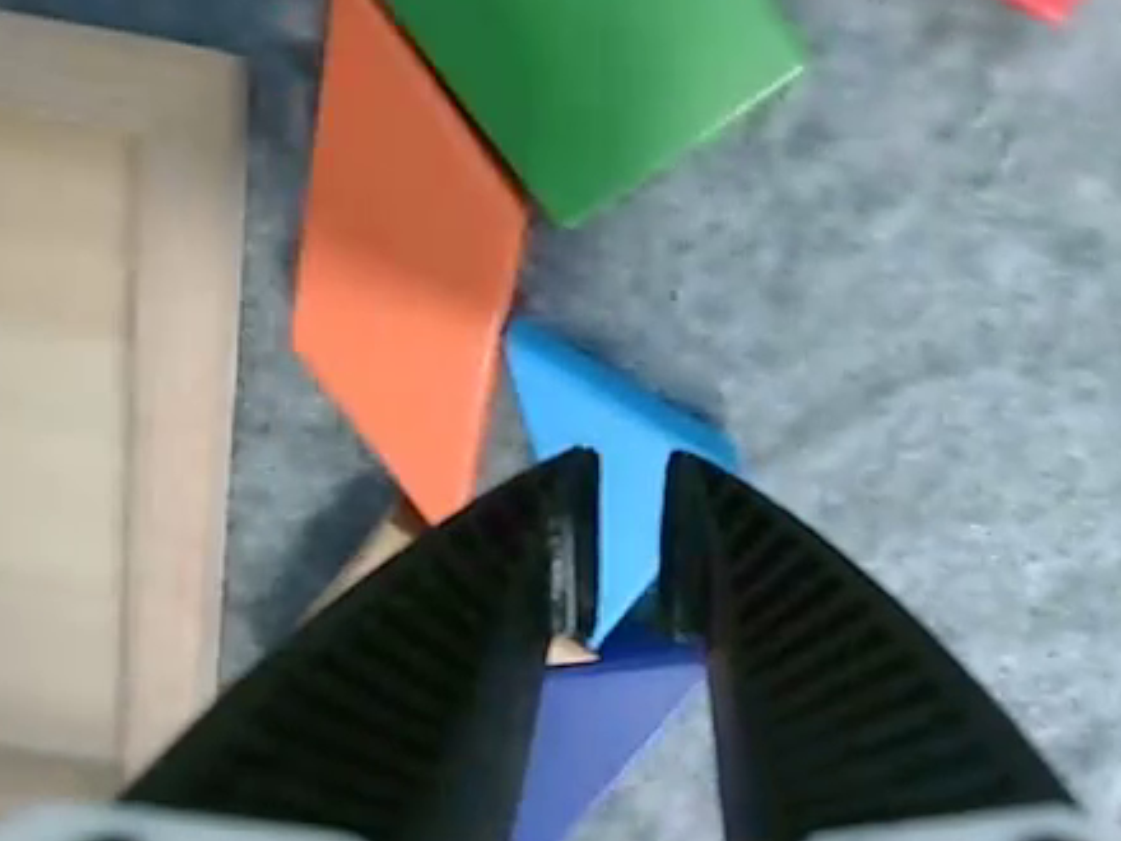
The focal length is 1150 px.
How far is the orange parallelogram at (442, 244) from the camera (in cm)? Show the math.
Actual span ≈ 2.6 cm
Opposite edges: (301, 226), (521, 254)
Span in pixels = √((521 − 301)² + (254 − 226)²) = 222 px
Depth = focal length × actual span / span in pixels = 1150 × 2.6 / 222 = 13.5 cm
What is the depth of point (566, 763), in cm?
15.9
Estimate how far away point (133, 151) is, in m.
0.14
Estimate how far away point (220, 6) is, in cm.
13.5
